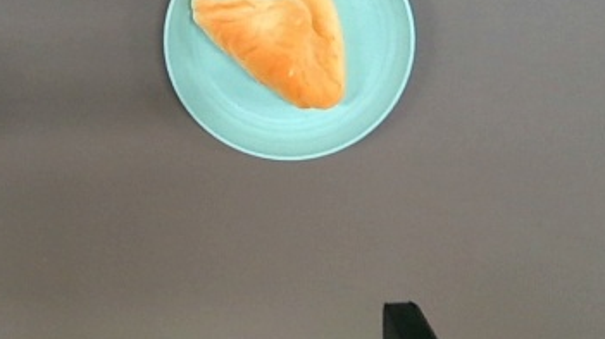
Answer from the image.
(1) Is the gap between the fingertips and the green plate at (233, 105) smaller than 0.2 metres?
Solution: No.
